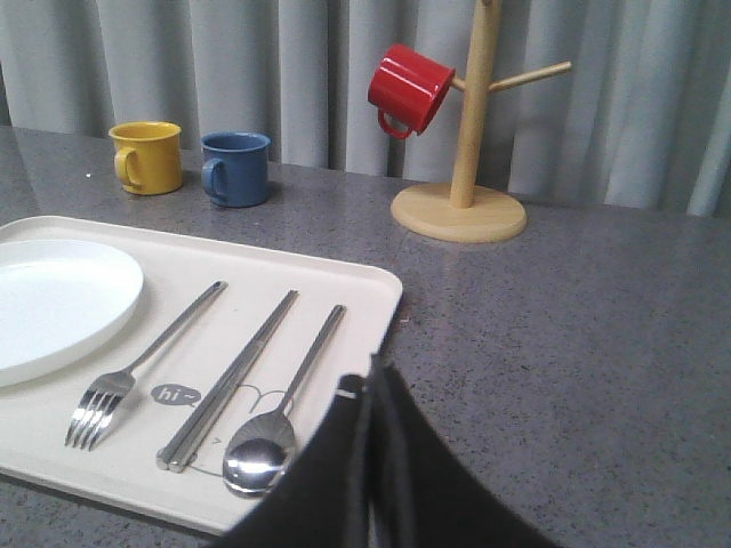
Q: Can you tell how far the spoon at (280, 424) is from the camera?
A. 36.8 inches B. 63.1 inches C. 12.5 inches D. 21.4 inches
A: C. 12.5 inches
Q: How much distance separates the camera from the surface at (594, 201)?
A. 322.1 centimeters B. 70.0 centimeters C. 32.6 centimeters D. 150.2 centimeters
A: B. 70.0 centimeters
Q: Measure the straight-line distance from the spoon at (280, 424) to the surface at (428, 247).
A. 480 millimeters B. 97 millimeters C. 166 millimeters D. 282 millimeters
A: D. 282 millimeters
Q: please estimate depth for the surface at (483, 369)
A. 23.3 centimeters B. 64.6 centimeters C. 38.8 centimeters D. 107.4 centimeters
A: C. 38.8 centimeters
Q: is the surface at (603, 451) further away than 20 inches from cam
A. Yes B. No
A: B. No
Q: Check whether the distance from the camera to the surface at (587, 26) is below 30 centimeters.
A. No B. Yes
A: A. No
